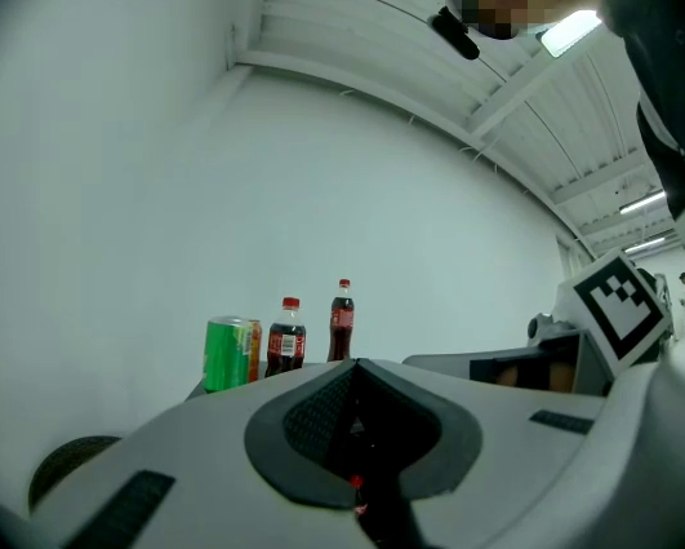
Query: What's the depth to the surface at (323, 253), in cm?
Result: It's roughly 88.6 cm from the lens.
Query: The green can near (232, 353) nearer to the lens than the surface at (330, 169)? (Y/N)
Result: Y
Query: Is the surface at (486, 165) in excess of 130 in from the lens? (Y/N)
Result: N
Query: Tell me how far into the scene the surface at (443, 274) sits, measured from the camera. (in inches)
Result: 42.3 in, roughly.
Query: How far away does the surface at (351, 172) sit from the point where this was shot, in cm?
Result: Looks like 102.0 cm.
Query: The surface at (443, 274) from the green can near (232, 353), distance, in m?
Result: About 1.124 m apart.
